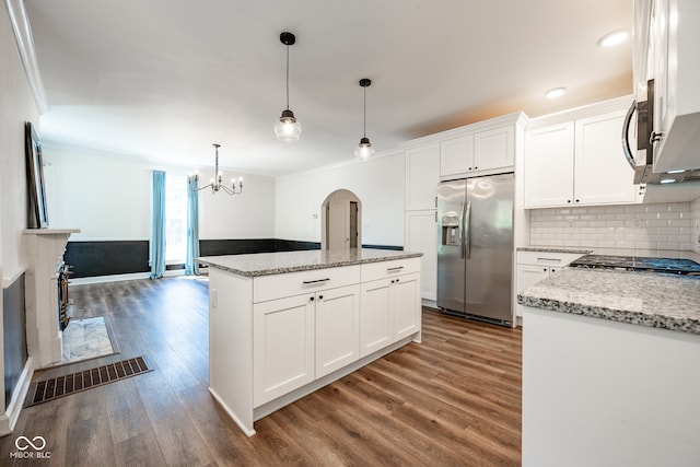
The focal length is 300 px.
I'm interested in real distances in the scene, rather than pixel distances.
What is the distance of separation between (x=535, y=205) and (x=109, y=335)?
498cm

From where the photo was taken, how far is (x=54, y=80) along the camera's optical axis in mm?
2883

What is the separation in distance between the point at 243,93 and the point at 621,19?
10.4 ft

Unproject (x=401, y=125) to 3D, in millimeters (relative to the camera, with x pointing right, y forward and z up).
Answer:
(712, 4059, 1484)

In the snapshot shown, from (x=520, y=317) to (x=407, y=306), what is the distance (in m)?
1.65

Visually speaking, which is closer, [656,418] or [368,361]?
[656,418]

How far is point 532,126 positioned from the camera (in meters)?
3.48

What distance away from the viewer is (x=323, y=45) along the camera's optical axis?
2.29m

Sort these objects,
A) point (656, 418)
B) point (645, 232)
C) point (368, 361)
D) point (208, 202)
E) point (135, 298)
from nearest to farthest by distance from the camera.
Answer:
point (656, 418), point (368, 361), point (645, 232), point (135, 298), point (208, 202)

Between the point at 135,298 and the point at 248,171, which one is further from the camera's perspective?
the point at 248,171

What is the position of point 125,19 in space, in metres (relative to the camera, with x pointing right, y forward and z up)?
(-1.53, 2.02, 1.46)

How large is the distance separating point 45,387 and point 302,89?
323cm

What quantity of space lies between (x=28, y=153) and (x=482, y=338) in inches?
181

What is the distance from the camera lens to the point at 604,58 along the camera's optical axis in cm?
248

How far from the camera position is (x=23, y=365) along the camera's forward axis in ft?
7.22

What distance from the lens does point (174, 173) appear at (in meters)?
6.72

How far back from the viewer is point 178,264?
6.81 meters

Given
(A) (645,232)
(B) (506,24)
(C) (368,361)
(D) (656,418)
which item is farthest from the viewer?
(A) (645,232)

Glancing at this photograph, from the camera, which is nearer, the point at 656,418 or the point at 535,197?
the point at 656,418

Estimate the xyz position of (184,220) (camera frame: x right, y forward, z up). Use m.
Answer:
(-3.85, 6.88, 0.30)

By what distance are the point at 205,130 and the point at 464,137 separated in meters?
3.63

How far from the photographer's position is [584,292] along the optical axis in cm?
104

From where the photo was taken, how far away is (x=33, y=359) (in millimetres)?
2408
